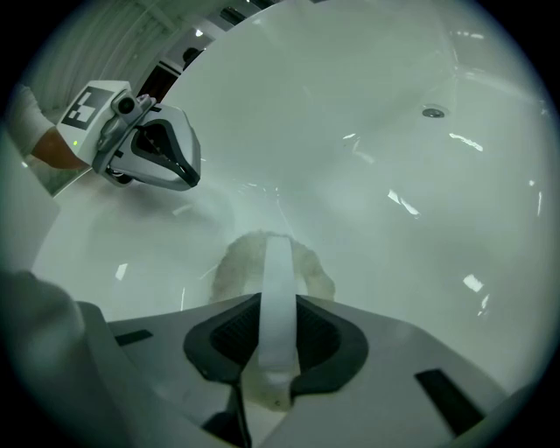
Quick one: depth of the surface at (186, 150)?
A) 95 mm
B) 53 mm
A)
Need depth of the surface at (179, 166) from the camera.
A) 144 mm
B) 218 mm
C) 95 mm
C)
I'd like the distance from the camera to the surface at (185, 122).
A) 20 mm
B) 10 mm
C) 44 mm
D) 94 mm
D)
